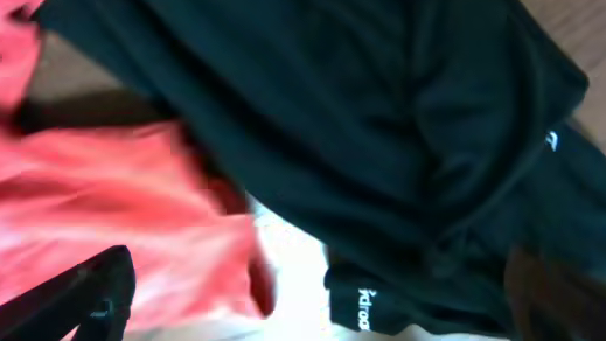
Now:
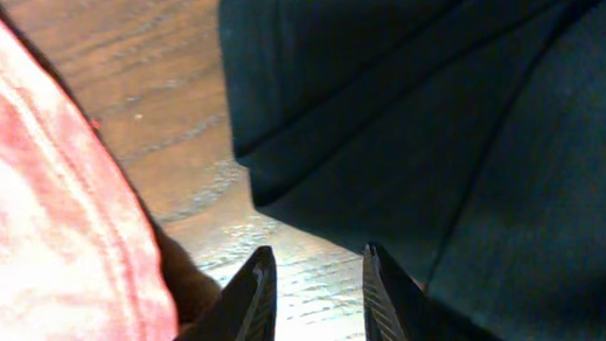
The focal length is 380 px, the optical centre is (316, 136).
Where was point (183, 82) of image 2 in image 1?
out of view
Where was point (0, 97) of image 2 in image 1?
out of view
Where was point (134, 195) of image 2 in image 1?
out of view
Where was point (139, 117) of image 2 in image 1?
out of view
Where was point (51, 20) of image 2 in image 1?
out of view
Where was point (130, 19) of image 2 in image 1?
out of view
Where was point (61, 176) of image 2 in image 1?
out of view
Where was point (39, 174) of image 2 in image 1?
out of view
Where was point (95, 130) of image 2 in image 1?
out of view
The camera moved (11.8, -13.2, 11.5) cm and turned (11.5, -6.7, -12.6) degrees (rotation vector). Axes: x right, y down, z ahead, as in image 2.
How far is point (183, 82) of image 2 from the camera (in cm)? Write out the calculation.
Match in image 1: out of view, so can't triangulate
Depth ~ 13.1 cm
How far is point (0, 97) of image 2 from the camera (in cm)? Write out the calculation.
Match in image 1: out of view, so can't triangulate
Depth ~ 14.0 cm
